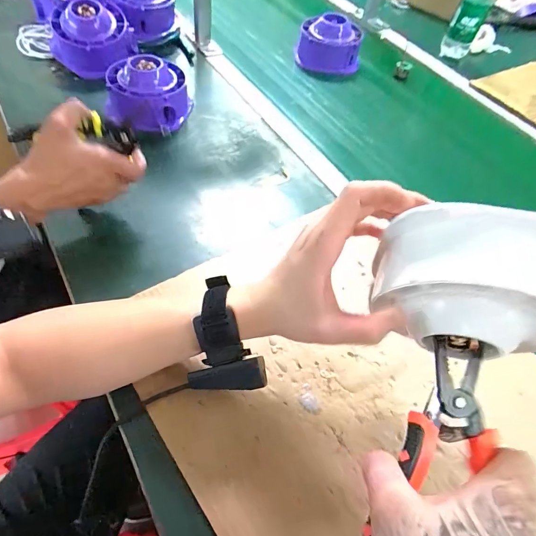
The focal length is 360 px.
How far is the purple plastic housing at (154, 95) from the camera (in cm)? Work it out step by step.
Opposite edges: (105, 102), (193, 102)
Physical size ≈ 14.3 cm
Size in the image = 193 − 105 = 88 px
Depth = focal length × physical size ÷ size in the image = 360 × 14.3 ÷ 88 = 58.5 cm
